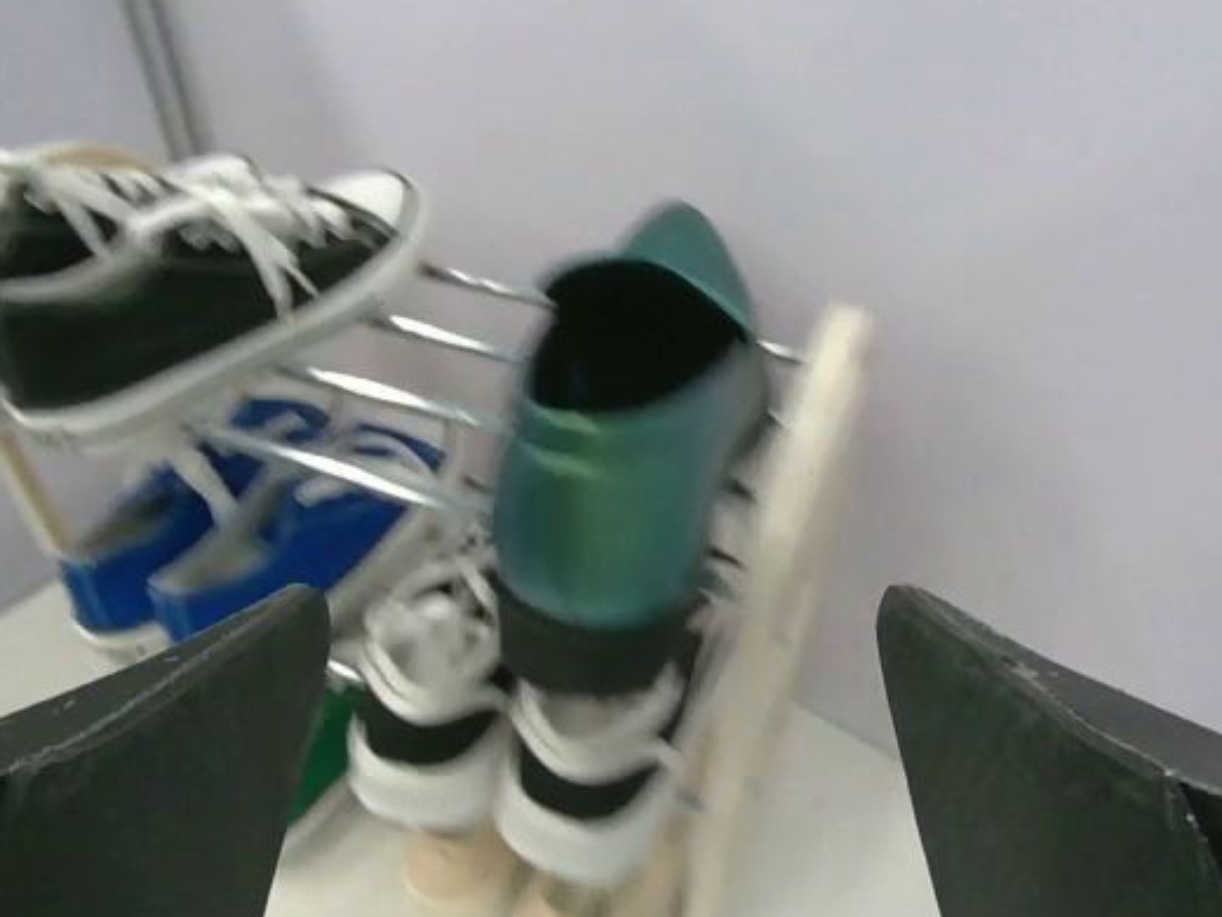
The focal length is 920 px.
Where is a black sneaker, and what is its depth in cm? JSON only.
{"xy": [231, 276], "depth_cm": 43.4}
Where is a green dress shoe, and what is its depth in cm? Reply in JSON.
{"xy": [607, 393], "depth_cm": 34.6}
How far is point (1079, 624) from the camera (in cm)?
54.5
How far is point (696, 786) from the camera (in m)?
0.446
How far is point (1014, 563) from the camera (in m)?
0.550
